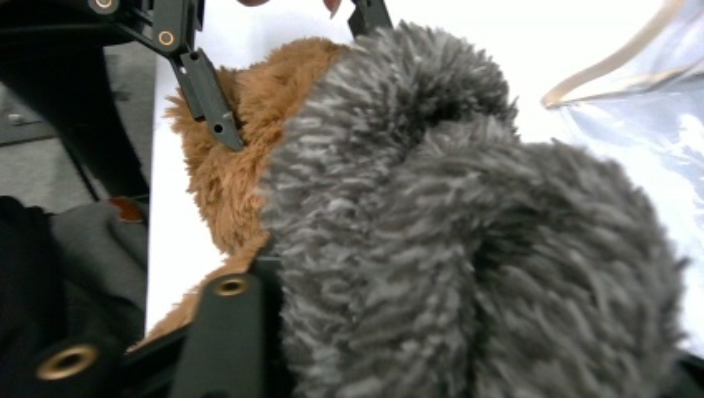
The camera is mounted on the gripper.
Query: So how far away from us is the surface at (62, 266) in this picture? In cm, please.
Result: 29.8 centimeters
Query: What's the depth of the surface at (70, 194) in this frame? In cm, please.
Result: 102.7 centimeters
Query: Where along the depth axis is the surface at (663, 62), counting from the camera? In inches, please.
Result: 11.9 inches
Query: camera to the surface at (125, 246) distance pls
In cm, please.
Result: 31.9 centimeters
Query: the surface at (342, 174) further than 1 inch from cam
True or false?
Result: true
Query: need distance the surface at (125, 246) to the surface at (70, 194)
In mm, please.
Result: 932 millimeters
